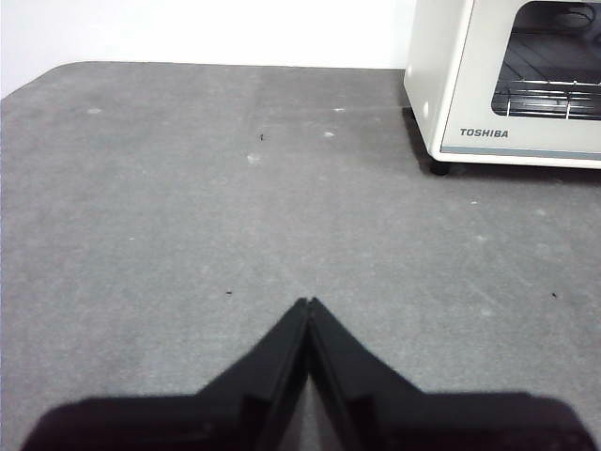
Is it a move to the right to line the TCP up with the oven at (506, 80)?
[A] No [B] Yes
B

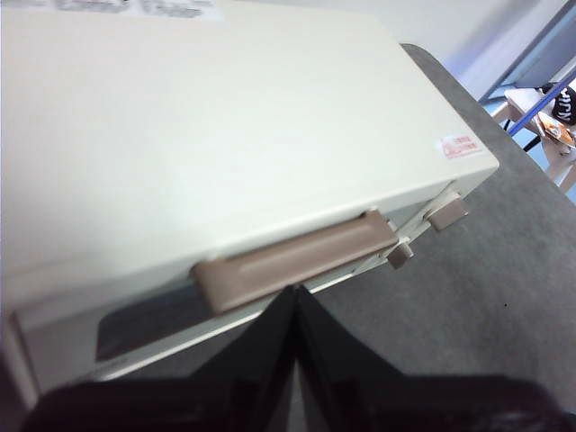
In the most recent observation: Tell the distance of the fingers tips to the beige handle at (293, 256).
4 inches.

